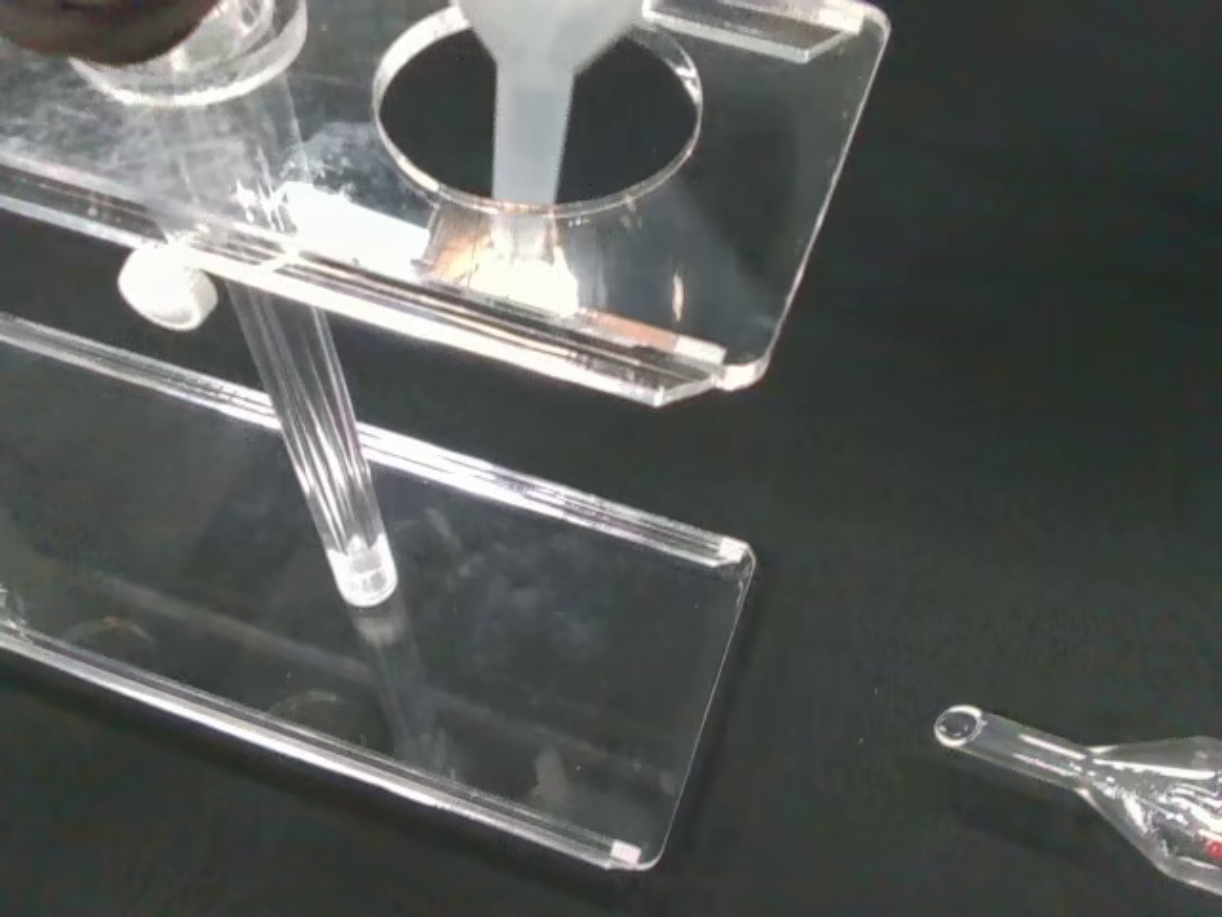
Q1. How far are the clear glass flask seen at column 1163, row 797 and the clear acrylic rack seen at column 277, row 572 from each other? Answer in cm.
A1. 24.0 cm

